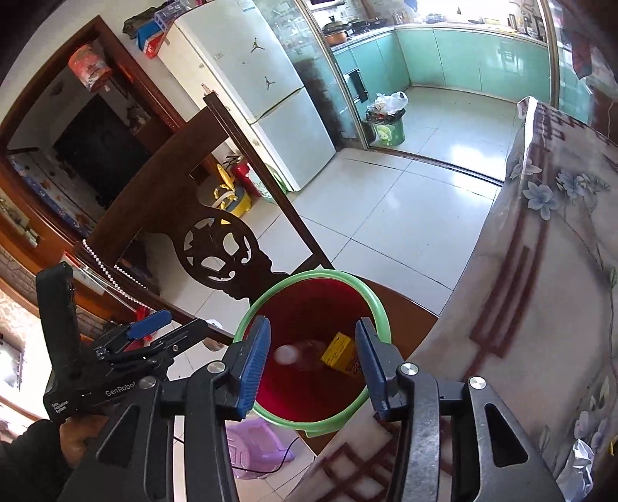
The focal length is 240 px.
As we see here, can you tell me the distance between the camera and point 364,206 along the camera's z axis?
1.310m

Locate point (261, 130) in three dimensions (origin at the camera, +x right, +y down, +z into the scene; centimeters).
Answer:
(-28.2, -76.2, 121.8)

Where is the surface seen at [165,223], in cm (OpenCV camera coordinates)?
(-27.8, -7.4, 39.3)

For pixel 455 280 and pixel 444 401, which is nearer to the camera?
pixel 444 401

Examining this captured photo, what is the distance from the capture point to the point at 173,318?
44.8 cm

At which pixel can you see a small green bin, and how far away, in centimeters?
[388,129], 138.7 centimeters

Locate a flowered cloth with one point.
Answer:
(541, 290)

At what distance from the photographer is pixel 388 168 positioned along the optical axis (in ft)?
4.574

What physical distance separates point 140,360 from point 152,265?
2.581m

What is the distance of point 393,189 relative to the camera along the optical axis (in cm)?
128.4

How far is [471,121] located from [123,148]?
3480 mm

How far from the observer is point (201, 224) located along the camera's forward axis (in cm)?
44.3

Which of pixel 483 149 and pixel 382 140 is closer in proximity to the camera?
pixel 483 149

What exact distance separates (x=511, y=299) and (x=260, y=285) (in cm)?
50.8

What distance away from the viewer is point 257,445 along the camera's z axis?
2.383ft

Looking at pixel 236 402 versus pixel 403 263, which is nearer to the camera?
pixel 236 402

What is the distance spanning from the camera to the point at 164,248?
221.1cm

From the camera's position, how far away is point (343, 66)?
4.420 ft

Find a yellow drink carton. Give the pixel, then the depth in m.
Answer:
[338,350], 0.361 m

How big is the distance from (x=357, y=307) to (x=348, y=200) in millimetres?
1122
